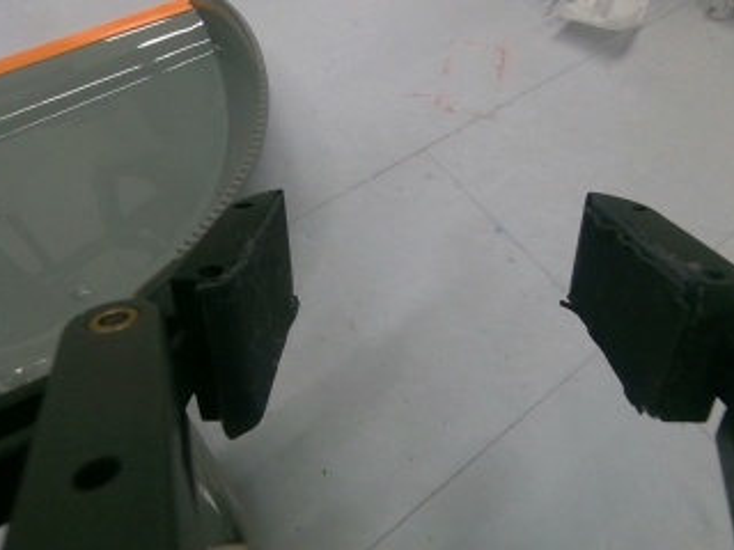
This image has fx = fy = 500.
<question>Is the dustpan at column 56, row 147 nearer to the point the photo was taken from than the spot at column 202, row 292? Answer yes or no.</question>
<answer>No</answer>
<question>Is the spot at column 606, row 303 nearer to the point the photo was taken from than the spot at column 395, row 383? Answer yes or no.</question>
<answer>Yes</answer>
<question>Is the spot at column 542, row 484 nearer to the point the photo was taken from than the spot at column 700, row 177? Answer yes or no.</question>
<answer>Yes</answer>
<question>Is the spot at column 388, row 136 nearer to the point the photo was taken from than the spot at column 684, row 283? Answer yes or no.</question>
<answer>No</answer>
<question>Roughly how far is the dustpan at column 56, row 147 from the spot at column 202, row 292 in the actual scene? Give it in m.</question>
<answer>0.14 m</answer>
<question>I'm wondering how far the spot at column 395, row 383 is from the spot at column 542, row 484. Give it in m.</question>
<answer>0.05 m</answer>
